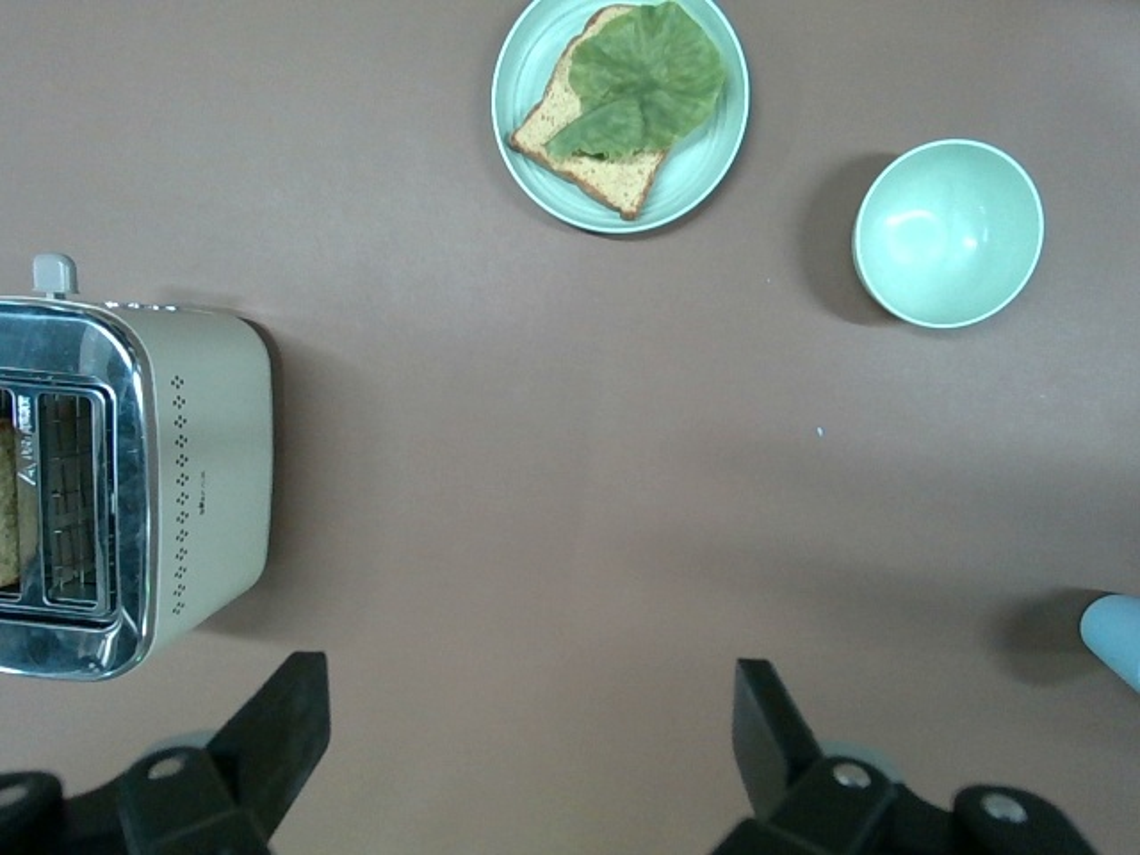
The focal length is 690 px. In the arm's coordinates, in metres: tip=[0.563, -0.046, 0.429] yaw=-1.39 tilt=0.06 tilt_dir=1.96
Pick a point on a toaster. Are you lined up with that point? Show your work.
Toaster: at (136, 408)
Spot straight below the gripper: (591, 457)
Error right in the image ~ -0.276 m
Error up in the image ~ 0.058 m
Image right, in the arm's axes = (cos(yaw), sin(yaw)) = (cos(-1.39), sin(-1.39)) = (0.180, -0.984)
Image up, in the arm's axes = (-sin(yaw), cos(yaw)) = (0.984, 0.180)
Move = error right * image right + error up * image up = -0.276 * (0.180, -0.984) + 0.058 * (0.984, 0.180) = (0.007, 0.282) m
Target = tip + move = (0.563, -0.046) + (0.007, 0.282) = (0.570, 0.236) m
Distance to move = sqrt(0.007**2 + 0.282**2) = 0.282 m
Lined up (within 0.02 m)? 0.282 >= 0.02, so no
